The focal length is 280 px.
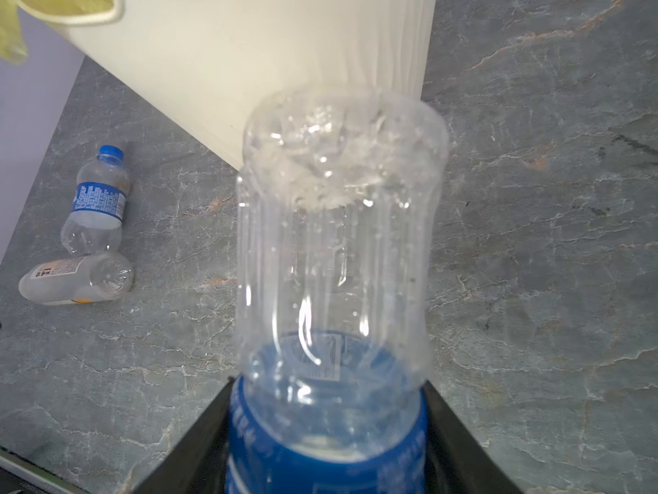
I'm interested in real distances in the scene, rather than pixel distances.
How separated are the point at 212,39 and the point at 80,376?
0.456 meters

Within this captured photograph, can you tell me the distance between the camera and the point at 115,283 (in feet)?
1.173

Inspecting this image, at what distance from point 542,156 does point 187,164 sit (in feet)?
1.468

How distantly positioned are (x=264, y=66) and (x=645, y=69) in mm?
385

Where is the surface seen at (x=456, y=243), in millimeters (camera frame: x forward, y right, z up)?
(283, 129, 4)

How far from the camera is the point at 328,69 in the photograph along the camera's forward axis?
142 millimetres

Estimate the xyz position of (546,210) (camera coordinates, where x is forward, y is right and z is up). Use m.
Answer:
(0.268, 0.209, 0.033)

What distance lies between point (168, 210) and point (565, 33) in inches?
20.97

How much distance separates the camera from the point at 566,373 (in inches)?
9.36

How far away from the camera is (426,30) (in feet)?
0.619

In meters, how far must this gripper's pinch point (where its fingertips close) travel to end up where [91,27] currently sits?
0.162

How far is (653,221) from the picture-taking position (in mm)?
245

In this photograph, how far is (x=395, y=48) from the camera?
159 mm

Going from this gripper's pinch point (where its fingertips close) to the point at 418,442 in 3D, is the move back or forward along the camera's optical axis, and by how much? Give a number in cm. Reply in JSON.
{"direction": "back", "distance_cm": 2.4}

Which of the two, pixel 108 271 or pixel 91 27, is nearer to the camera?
pixel 91 27

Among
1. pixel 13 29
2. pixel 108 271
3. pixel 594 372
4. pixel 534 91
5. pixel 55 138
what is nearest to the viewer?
pixel 13 29

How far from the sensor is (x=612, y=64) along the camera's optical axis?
0.927ft

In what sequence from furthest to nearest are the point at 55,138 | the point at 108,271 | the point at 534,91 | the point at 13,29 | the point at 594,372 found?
the point at 55,138 → the point at 108,271 → the point at 534,91 → the point at 594,372 → the point at 13,29

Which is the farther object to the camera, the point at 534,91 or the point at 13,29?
the point at 534,91

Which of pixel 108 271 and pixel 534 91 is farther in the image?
pixel 108 271

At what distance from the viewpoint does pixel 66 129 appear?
518 millimetres

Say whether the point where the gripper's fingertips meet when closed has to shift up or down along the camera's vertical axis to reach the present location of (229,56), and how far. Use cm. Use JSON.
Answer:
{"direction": "up", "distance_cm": 12.6}

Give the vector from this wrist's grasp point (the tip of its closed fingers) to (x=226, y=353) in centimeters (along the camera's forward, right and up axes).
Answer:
(22.7, -11.6, -6.7)

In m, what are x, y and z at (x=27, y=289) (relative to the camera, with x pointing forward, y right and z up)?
(0.362, -0.398, -0.052)

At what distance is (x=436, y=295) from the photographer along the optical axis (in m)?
0.277

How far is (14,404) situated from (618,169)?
778 millimetres

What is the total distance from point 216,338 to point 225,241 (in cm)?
11.2
